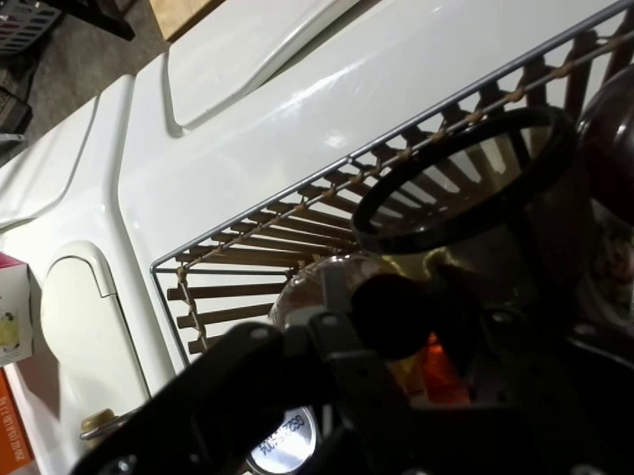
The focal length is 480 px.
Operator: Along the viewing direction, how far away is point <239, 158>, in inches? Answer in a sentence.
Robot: The distance from the camera to point <239, 158> is 15.7 in.
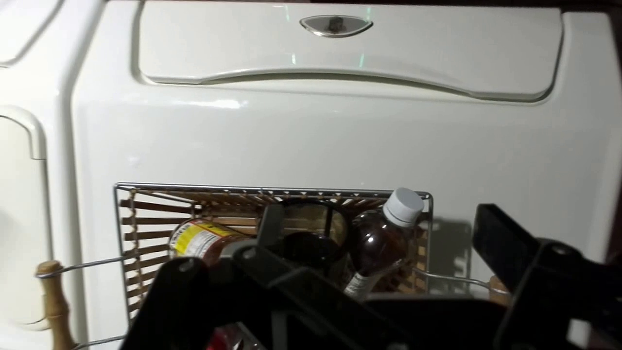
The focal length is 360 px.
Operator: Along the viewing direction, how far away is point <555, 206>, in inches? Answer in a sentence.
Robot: The distance from the camera to point <555, 206> is 16.1 in.
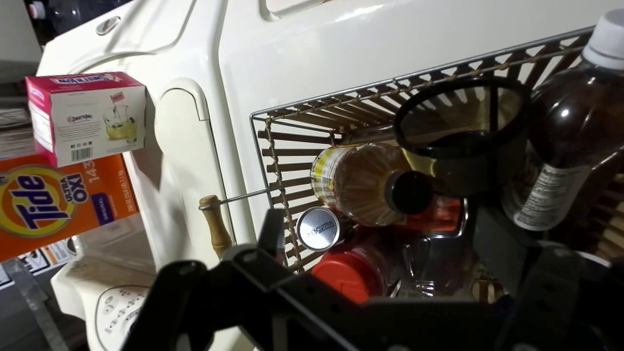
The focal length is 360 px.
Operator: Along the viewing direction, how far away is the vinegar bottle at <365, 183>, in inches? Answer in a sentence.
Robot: The distance from the camera to the vinegar bottle at <365, 183> is 10.7 in.
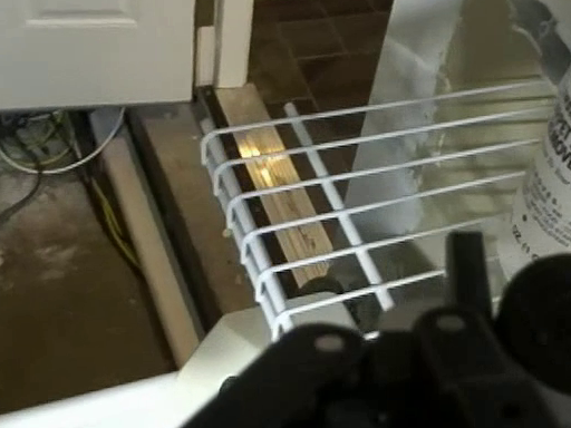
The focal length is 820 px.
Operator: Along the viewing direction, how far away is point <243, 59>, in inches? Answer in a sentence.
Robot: The distance from the camera to point <243, 59> is 75.0 in.
